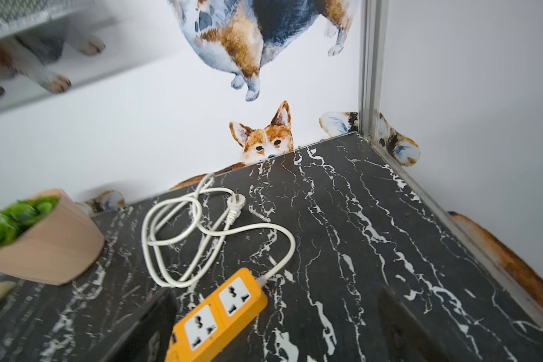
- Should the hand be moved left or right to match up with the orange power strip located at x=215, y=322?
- left
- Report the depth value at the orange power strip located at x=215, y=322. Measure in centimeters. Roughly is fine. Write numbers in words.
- twenty-five centimetres
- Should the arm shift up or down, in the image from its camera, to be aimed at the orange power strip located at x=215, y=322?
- down
